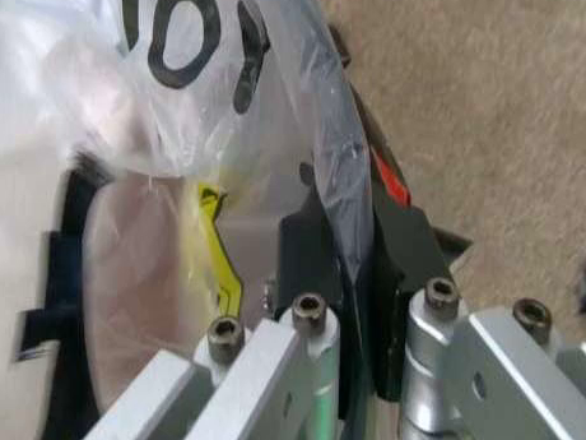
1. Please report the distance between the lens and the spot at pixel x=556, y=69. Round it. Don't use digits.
Thirty-six centimetres.
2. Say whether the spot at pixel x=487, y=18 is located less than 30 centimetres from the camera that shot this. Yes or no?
No.
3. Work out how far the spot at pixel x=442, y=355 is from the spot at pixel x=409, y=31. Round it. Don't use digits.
Forty centimetres.
